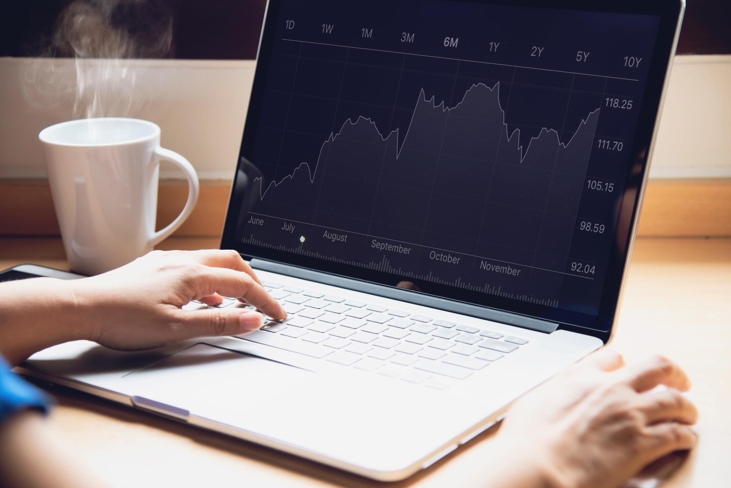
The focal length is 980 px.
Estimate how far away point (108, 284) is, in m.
0.664
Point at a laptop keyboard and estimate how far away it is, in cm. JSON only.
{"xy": [376, 336], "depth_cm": 68.0}
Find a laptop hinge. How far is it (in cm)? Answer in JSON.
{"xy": [405, 295], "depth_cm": 73.7}
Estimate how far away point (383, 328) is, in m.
0.691
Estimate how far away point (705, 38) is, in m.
0.902
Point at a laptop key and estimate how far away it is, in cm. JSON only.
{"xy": [287, 343], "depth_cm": 66.7}
